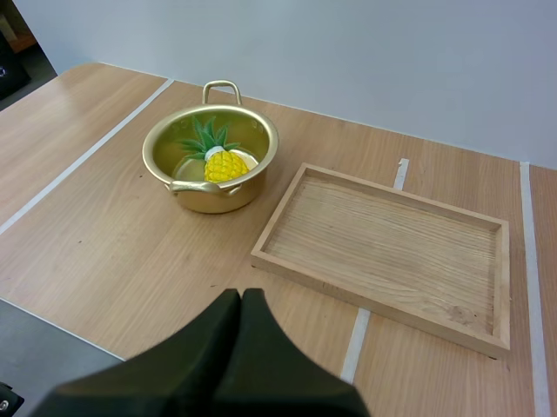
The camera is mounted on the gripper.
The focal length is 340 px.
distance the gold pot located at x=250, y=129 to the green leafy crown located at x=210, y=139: 0.06 metres.
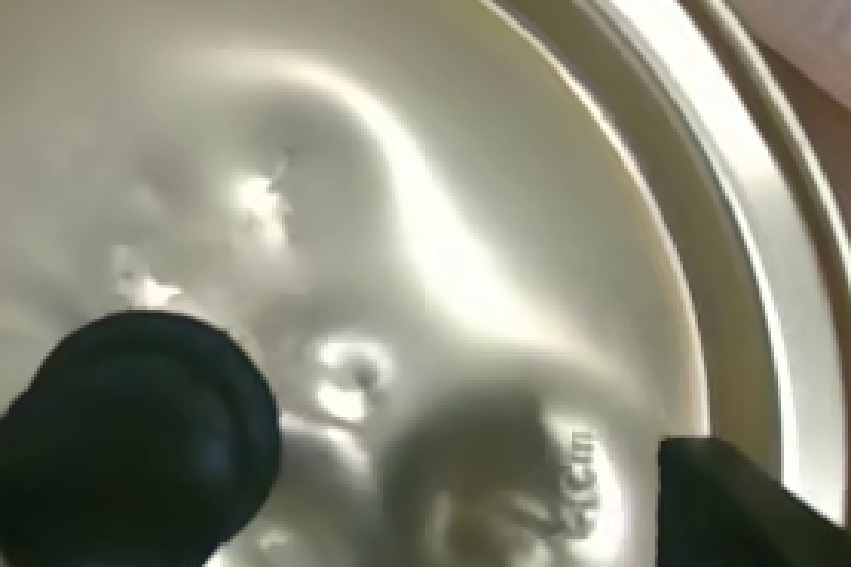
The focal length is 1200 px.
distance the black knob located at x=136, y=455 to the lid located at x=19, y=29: 0.06 metres.
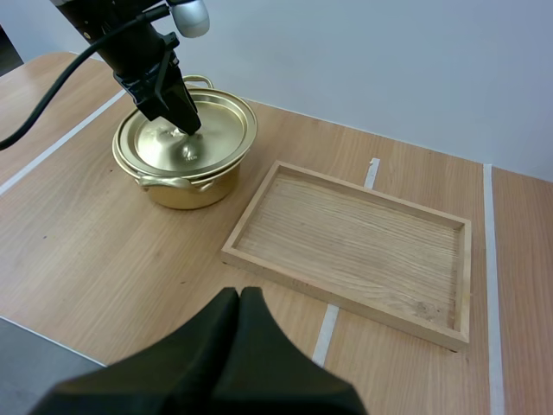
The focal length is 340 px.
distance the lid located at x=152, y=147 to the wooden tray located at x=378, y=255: 0.29 metres.
